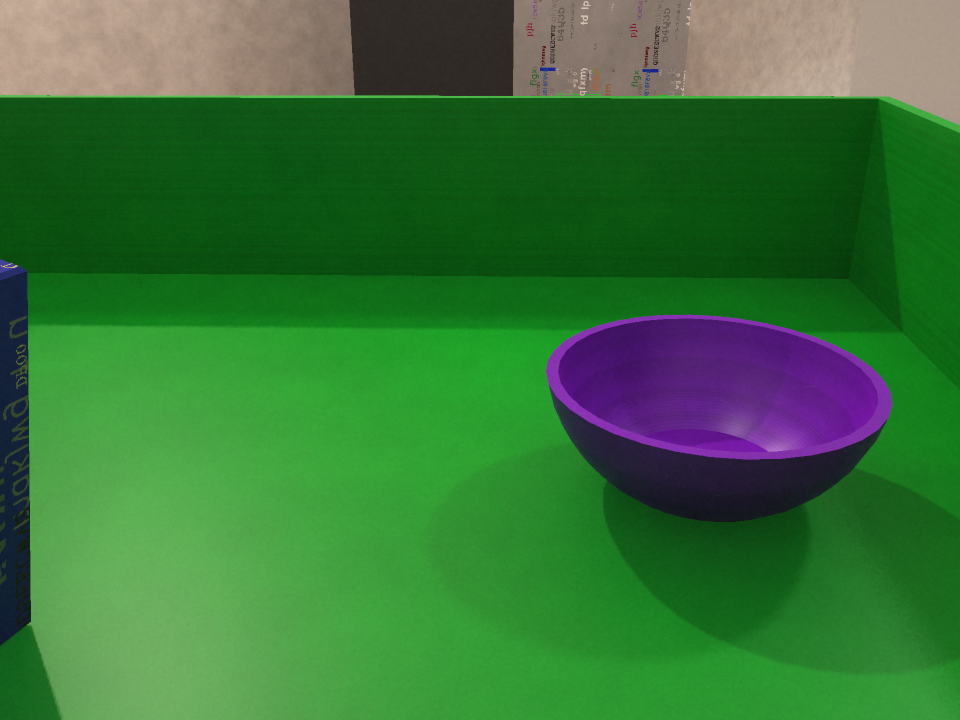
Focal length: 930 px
- Along the viewing direction, how far away is the point at [943, 376] (millimetres)? A rough figure will do.
= 296
- Is the point at [488, 29] or is the bowl at [716, 409] the farther one from the camera?
= point at [488, 29]
- the point at [834, 405] vs the point at [0, 170], which is further away
= point at [0, 170]
- What's the depth to the point at [897, 353] (millimetres)? A rough figure will do.
= 312
